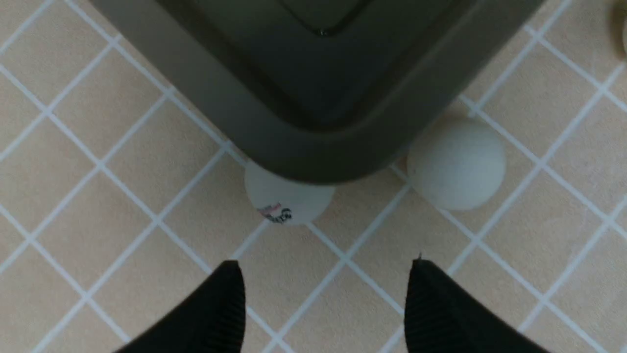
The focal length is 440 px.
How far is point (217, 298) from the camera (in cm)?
9.3
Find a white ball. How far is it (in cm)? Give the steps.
Location: (288, 201)
Opposite edges: (245, 186), (323, 210)
Size in pixels = √((323 - 245)² + (210 - 186)²) = 82 px
Physical size ≈ 4.1 cm
Depth = focal length · physical size / size in pixels = 440 · 4.1 / 82 = 22.0 cm
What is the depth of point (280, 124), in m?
0.13
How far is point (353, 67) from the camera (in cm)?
22.7
